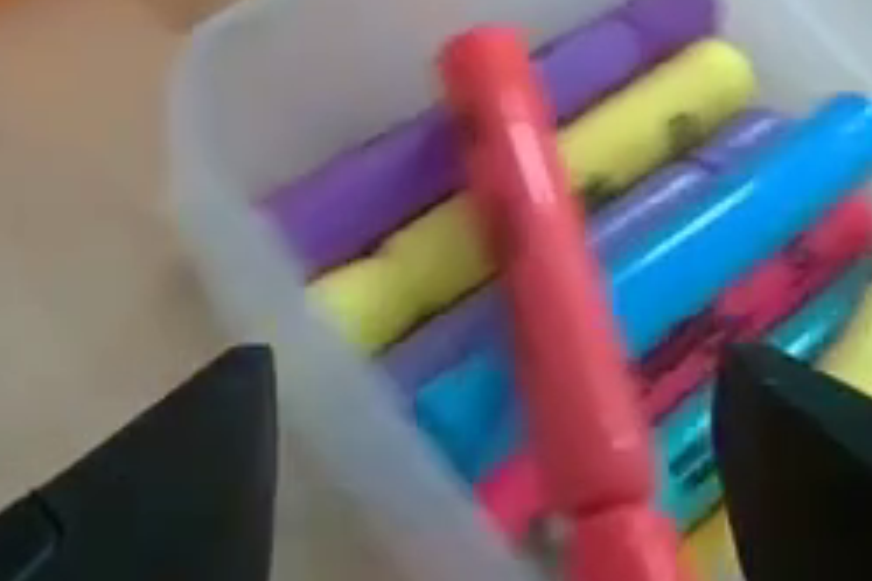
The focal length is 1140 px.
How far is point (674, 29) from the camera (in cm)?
24.7
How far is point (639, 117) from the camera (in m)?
0.23
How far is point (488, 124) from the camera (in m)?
0.19
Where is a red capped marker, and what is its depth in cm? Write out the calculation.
Pixel: (565, 365)
Edges: (522, 405), (636, 372)
Size in pixels = √((636 - 522)² + (405 - 372)²) = 119 px
Real size ≈ 1.8 cm
Depth = focal length × real size / size in pixels = 1140 × 1.8 / 119 = 17.2 cm
